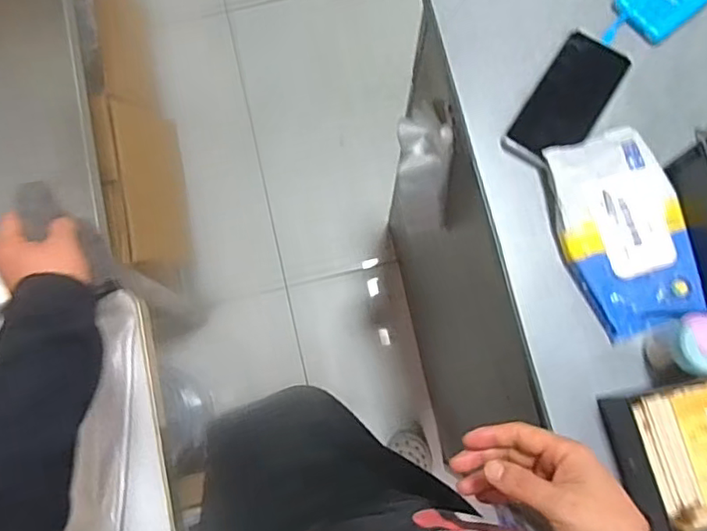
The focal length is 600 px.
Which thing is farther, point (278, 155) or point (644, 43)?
point (278, 155)

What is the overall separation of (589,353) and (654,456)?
0.110 metres

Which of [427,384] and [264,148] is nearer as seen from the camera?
[427,384]

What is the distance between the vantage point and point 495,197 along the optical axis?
614 mm

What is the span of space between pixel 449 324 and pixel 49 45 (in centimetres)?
82.2

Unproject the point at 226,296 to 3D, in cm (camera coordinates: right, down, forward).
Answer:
(-29.6, 7.3, 139.6)

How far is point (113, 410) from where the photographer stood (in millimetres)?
720

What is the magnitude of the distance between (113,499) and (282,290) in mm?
784

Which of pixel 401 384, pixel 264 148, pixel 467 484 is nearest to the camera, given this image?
pixel 467 484

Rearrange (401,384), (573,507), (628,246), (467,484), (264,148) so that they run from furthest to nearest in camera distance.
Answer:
(264,148), (401,384), (628,246), (467,484), (573,507)

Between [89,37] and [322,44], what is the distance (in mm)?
607

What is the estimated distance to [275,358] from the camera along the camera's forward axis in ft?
4.645

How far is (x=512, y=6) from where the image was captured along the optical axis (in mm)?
656

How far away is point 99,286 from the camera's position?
57.9 centimetres

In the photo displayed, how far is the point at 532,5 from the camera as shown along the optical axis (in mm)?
652

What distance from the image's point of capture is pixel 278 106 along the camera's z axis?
1552mm

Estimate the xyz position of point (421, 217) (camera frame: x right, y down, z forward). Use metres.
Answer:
(0.089, -0.064, 0.815)

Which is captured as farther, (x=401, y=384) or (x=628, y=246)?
(x=401, y=384)

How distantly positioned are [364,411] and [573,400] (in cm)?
86.9

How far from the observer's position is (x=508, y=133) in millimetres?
631

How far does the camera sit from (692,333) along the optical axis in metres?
0.517

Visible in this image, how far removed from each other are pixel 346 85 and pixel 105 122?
67.6cm

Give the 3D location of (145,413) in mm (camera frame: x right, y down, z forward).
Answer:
(-257, 183, 737)
